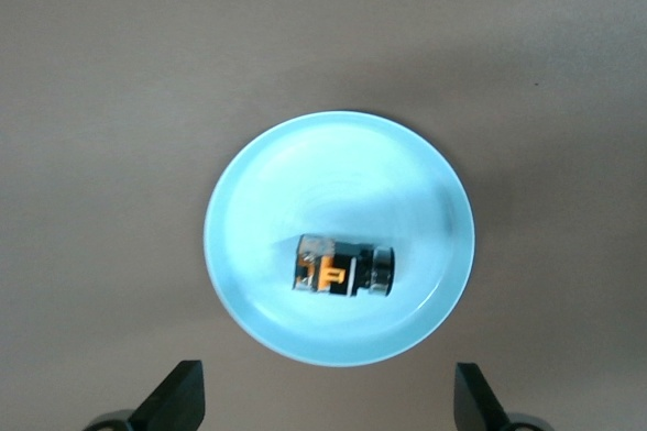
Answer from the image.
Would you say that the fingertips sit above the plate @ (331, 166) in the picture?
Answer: No.
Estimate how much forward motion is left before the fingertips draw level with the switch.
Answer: 11.6 centimeters.
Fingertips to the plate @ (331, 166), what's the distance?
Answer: 16.1 centimeters.
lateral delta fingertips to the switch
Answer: 0.2 centimeters right.
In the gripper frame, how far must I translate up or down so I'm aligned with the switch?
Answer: 2.4 centimeters up.
